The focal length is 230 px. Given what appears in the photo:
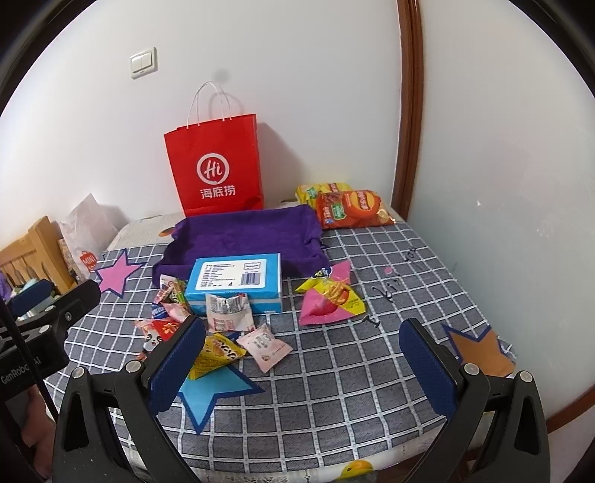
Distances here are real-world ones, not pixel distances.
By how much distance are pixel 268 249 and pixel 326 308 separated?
0.699 ft

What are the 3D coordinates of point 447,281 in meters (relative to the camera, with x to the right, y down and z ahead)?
(0.301, 0.059, 0.400)

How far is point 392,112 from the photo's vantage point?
0.60 meters

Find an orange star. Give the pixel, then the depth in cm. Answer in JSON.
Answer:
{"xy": [479, 349], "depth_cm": 27.0}

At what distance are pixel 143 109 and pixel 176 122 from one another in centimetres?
12.7

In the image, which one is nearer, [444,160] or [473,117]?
[473,117]

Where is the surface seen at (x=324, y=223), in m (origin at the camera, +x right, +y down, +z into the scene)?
(0.055, -0.070, 0.537)

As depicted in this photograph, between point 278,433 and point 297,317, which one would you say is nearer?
point 278,433

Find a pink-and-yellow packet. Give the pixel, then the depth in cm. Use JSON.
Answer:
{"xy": [329, 297], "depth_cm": 34.1}

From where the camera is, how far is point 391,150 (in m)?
0.68

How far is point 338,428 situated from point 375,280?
10.80 inches

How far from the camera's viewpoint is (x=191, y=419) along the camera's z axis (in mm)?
217

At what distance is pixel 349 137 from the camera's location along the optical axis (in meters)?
0.64

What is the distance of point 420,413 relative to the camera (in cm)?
21.6

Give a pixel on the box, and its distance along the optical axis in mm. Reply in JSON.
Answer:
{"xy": [234, 282], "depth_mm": 347}

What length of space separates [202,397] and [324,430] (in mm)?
164

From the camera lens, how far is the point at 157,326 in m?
0.27

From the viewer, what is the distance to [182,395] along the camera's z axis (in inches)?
9.44

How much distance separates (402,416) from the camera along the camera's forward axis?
21.8 centimetres

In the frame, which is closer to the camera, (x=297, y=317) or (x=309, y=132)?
(x=297, y=317)
